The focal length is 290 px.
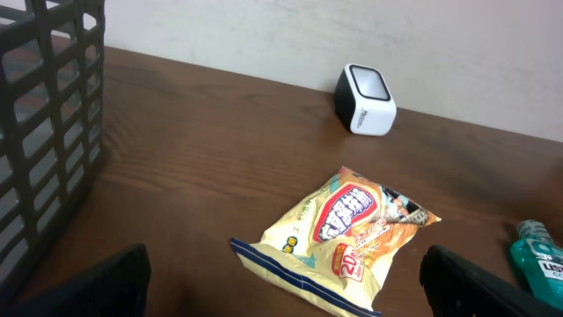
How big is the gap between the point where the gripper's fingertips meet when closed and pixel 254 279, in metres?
0.178

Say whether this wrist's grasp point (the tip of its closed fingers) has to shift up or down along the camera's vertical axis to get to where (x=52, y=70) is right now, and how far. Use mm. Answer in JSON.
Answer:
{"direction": "up", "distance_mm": 85}

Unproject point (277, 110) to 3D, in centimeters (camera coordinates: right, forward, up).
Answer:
(-1.1, 50.7, 8.7)

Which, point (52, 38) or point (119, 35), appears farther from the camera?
point (119, 35)

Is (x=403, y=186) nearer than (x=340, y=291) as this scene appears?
No

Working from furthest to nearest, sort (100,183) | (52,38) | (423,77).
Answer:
(423,77), (100,183), (52,38)

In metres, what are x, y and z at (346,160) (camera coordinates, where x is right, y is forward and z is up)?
(0.097, 0.444, -0.002)

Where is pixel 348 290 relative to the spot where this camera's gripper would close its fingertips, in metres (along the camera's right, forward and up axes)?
(0.048, 0.110, -0.060)

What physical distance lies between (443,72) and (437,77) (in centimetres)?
1.5

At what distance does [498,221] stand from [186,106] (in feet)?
1.665

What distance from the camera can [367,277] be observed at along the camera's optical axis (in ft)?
0.731

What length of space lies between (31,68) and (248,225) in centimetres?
21.3

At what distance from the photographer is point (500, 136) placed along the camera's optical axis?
71.7cm

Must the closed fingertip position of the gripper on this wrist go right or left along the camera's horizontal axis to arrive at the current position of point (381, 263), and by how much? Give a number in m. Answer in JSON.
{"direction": "right", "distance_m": 0.096}

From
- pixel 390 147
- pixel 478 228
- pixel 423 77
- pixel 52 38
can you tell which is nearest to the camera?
pixel 52 38

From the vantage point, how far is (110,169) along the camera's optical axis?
1.006 ft

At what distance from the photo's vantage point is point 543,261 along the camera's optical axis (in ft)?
1.073

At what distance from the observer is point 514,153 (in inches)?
25.74

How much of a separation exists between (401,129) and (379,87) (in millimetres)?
122

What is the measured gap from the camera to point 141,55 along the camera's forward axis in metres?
0.535

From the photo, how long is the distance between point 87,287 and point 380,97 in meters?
0.508

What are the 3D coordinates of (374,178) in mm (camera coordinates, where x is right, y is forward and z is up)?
(136, 429, -28)

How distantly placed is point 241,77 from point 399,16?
0.331 meters

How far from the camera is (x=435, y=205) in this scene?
16.45 inches

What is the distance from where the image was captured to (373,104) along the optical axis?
487 millimetres

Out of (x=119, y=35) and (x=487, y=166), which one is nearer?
(x=119, y=35)

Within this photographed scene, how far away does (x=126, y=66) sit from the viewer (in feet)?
1.589
